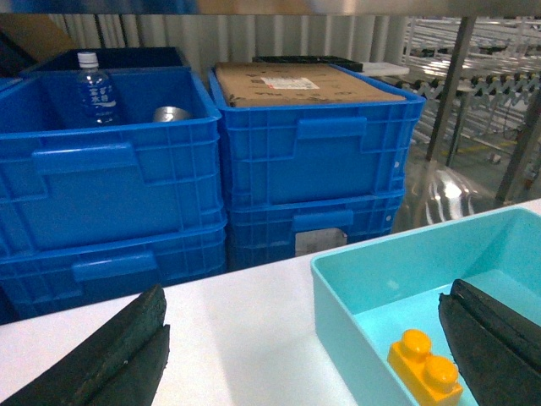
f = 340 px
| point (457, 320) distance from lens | 9.7 cm |
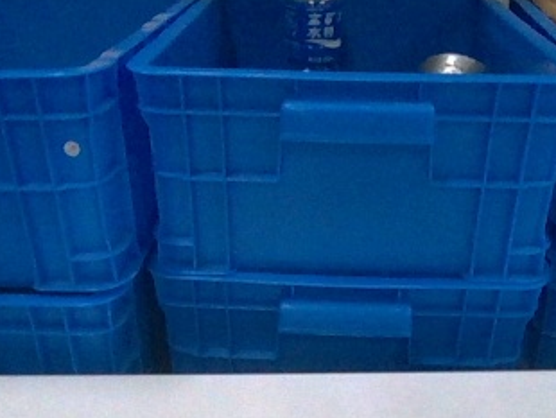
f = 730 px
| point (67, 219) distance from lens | 51.1 cm |
